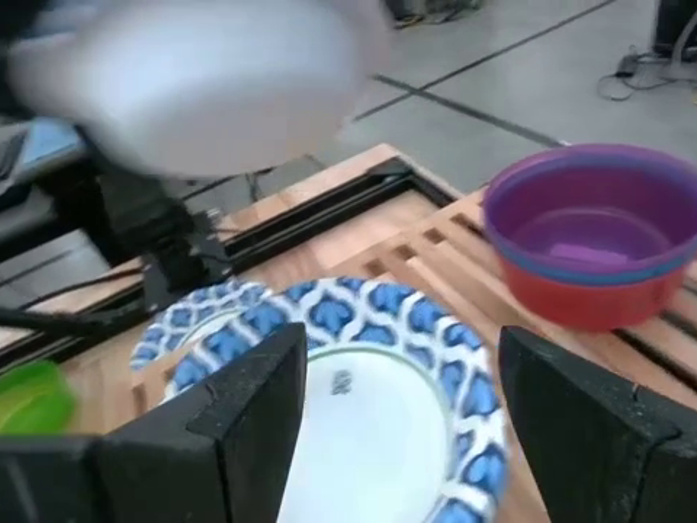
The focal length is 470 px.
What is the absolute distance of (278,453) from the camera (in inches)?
3.31

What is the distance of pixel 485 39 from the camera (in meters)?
3.84

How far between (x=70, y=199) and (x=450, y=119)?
8.056ft

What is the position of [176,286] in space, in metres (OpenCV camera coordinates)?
(-0.240, 0.036, 0.667)

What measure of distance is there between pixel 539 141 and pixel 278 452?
2.68 meters

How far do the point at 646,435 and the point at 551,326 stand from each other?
23.3 cm

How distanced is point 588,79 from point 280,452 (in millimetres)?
3374

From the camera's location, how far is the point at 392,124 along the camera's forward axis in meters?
3.09

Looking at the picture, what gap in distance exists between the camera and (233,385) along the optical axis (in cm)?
7.5

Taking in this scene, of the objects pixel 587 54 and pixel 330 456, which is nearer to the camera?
pixel 330 456

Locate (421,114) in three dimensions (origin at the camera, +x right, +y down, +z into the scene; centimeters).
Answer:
(48.3, -96.5, 308.7)

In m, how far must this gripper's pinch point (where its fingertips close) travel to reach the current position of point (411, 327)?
0.16

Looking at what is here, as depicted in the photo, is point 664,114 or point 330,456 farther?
point 664,114

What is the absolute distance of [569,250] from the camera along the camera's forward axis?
0.966 feet

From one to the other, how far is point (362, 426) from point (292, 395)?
0.596 ft

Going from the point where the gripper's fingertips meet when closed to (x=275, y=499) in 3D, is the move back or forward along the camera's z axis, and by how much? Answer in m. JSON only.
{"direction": "back", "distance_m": 0.025}

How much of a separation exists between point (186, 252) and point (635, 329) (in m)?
0.56

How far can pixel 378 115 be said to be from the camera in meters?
3.24

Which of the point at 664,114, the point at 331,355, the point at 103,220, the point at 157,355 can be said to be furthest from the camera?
the point at 664,114

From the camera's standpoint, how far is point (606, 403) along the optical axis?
6.7 centimetres

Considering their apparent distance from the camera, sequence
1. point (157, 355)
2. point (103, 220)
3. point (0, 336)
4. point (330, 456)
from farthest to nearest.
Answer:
1. point (103, 220)
2. point (0, 336)
3. point (157, 355)
4. point (330, 456)

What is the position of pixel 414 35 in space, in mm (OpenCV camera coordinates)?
(625, -2126, 4430)

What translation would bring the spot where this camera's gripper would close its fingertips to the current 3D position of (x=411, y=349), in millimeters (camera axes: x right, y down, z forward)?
(23, 31, 163)

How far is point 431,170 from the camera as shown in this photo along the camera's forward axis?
2.54m

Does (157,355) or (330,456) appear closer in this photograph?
(330,456)

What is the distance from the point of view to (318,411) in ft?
0.91

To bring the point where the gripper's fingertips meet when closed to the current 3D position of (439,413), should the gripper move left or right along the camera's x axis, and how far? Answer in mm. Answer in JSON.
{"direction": "right", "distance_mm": 34}
